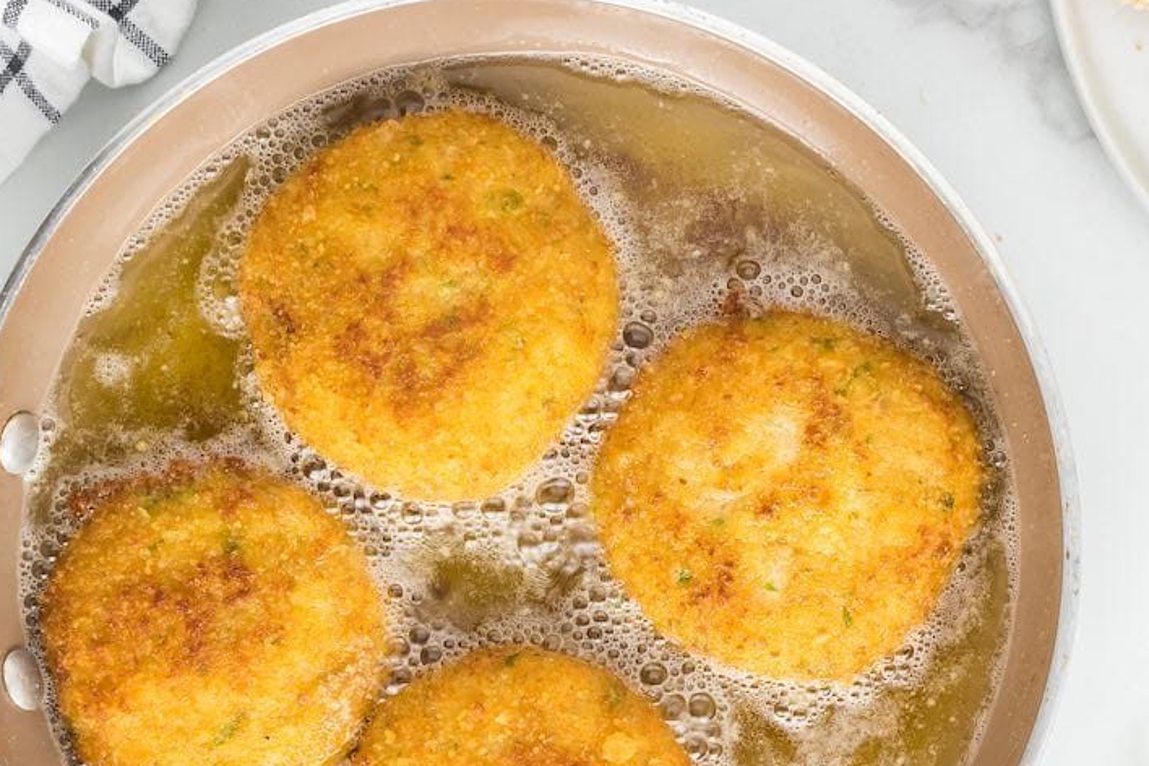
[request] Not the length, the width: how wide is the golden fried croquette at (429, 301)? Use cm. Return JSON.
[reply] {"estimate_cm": 8.8}
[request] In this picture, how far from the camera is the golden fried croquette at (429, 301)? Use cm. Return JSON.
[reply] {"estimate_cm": 54.0}
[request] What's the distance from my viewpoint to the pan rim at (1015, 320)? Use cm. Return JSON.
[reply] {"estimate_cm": 54.3}
